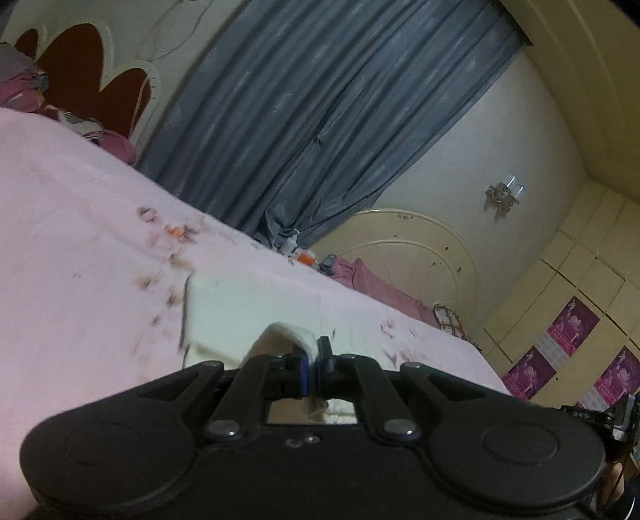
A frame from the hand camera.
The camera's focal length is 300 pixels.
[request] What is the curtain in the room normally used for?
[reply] A curtain is normally used to block light and provide privacy.
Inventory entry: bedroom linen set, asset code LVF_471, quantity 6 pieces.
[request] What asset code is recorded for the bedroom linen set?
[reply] The recorded asset code is LVF_471.
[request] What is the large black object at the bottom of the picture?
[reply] It is the black gripper on which the camera is mounted.
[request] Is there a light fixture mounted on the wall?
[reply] Yes, a light fixture is mounted on the wall.
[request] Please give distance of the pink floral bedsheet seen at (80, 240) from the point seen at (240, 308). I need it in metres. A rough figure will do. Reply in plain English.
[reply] Straight-line distance, the pink floral bedsheet seen at (80, 240) to the point seen at (240, 308): 0.3m.
